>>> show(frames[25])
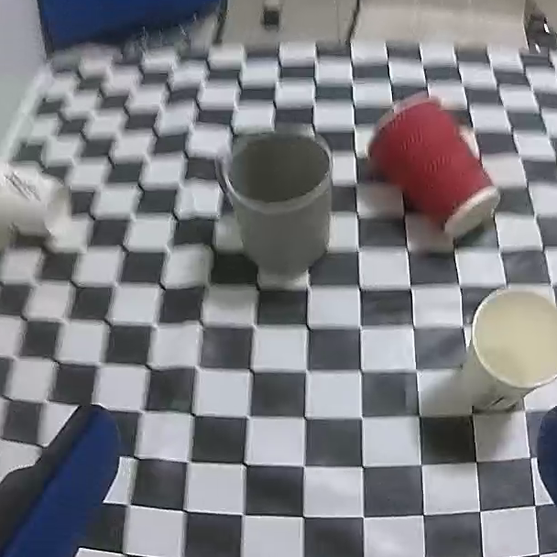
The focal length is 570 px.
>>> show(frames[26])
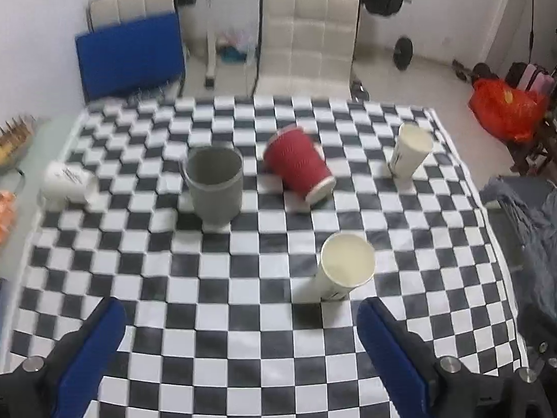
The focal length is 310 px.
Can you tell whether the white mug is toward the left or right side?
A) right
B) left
B

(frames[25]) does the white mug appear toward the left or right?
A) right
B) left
B

